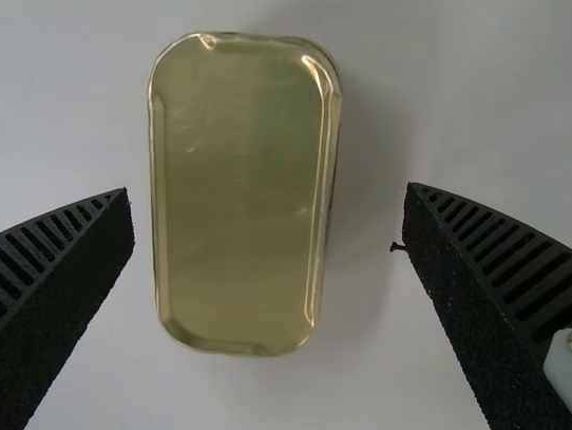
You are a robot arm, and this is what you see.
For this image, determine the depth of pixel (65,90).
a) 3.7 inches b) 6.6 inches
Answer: b
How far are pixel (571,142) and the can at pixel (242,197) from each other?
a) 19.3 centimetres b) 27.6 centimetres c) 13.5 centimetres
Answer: c
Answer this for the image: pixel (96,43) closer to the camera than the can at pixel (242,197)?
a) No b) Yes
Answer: a
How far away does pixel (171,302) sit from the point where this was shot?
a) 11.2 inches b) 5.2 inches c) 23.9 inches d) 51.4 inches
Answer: b
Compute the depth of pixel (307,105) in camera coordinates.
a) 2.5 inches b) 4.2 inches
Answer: b
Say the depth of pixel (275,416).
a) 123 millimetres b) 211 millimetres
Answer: b
